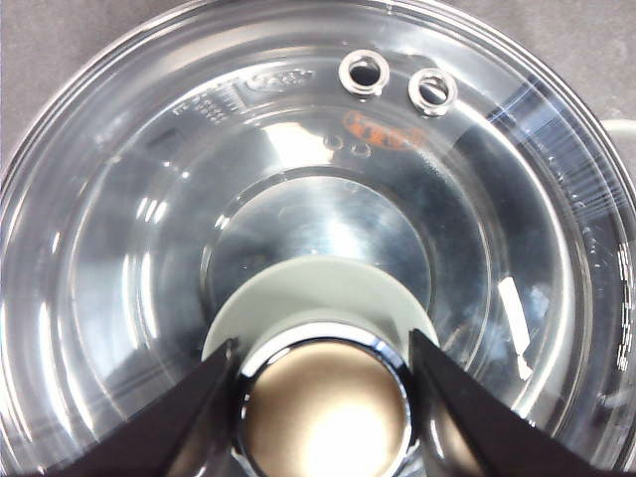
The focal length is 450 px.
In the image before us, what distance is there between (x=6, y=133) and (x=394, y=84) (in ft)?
0.841

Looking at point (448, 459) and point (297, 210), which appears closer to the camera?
point (448, 459)

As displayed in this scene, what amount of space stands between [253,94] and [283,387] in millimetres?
131

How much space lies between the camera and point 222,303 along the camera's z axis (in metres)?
0.242

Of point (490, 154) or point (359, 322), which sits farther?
point (490, 154)

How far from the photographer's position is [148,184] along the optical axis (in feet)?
0.613

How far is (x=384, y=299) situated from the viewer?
0.113 metres

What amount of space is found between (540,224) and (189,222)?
0.158 m

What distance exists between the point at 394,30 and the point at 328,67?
27mm

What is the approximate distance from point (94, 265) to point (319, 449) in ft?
0.470

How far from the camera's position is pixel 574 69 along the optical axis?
294mm

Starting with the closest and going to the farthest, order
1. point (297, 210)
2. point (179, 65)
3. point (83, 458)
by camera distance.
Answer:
point (83, 458) < point (179, 65) < point (297, 210)

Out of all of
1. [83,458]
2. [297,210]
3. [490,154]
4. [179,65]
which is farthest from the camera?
[297,210]

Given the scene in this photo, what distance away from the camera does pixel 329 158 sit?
228 millimetres

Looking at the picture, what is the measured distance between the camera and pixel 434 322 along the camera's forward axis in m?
0.235

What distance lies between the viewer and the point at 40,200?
156mm

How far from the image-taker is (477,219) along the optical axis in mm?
213

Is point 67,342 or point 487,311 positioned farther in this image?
point 487,311

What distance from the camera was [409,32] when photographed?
0.163 meters

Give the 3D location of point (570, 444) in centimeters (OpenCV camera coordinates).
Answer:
(8.9, 7.7, 16.8)

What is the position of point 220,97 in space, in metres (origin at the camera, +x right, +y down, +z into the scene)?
(-0.043, -0.054, 0.175)

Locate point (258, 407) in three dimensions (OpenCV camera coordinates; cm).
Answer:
(-1.3, 3.0, 8.0)

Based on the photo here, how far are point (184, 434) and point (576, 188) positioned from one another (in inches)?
6.15
